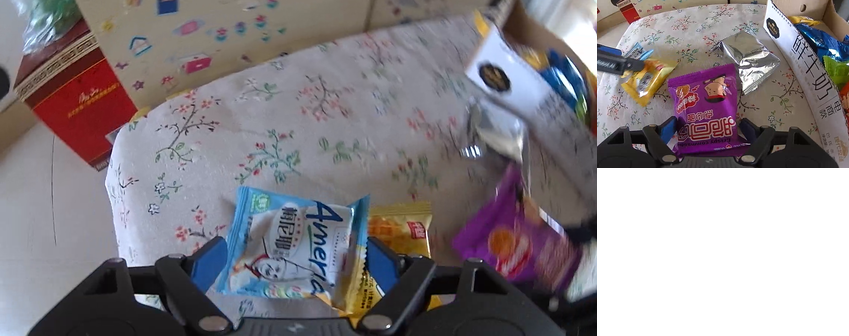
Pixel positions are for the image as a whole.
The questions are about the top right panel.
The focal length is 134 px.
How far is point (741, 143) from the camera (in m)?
0.11
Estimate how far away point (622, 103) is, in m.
0.20
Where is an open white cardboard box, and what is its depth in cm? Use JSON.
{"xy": [803, 66], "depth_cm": 14.6}
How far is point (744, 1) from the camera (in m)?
0.27
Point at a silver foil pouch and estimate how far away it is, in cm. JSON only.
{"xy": [750, 61], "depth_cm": 16.6}
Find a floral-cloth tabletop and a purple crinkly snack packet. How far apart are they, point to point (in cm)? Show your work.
Floral-cloth tabletop: pixel (694, 24), depth ≈ 25.5 cm
Purple crinkly snack packet: pixel (705, 107), depth ≈ 12.7 cm
Difference in the image plane ≈ 15.5 cm
Depth difference = 25.5 - 12.7 = 12.8 cm
Distance = √(difference in the image plane² + depth difference²) = √(15.5² + 12.8²) = 20.1 cm
